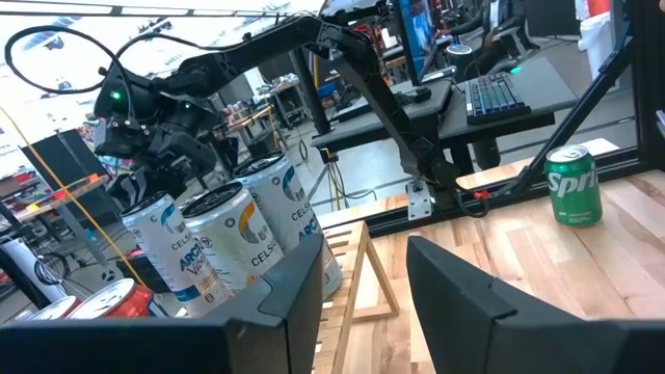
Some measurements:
Query: If the arm picks up objects in order from the right of the image to the left, which does it grab first, the silver can seen at (266, 172) or the green can seen at (572, 172)?
1) the silver can
2) the green can
Result: 2)
Query: Turned upside down by a half turn, would the image show the green can seen at (572, 172) in its right half?
1) yes
2) no
Result: 2)
Query: In photo terms, if a rope tied to the slim can seen at (224, 221) is pulled rightwards, does the slim can seen at (224, 221) move toward the centre or away from the centre?
1) away from the centre
2) toward the centre
Result: 2)
Query: To spot the slim can seen at (224, 221) near the end of an edge-to-edge sweep of the photo, should the sweep begin at the left or right edge?
1) right
2) left
Result: 1)
